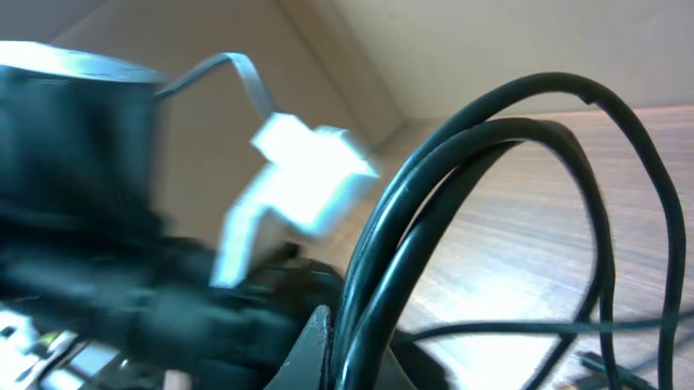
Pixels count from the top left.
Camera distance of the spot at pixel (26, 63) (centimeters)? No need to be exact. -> 12 cm
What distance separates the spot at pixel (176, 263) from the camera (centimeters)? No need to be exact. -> 15 cm
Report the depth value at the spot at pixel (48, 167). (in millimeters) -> 130 mm
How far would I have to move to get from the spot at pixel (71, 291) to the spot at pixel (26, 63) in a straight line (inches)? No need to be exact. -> 3 in
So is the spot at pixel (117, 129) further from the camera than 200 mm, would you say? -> Nope
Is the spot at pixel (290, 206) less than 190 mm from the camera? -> Yep
